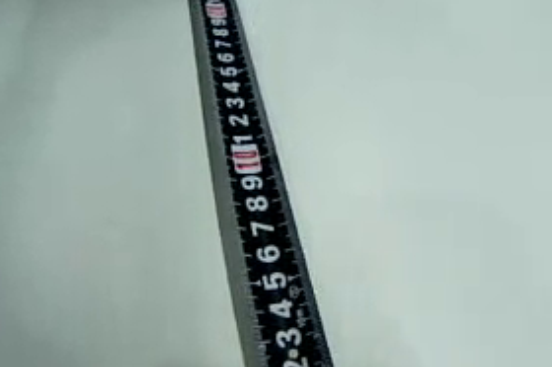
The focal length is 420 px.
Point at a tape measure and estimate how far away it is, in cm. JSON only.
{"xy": [273, 296], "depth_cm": 13.4}
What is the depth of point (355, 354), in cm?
14.2
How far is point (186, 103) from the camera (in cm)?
19.0
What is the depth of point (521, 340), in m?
0.144
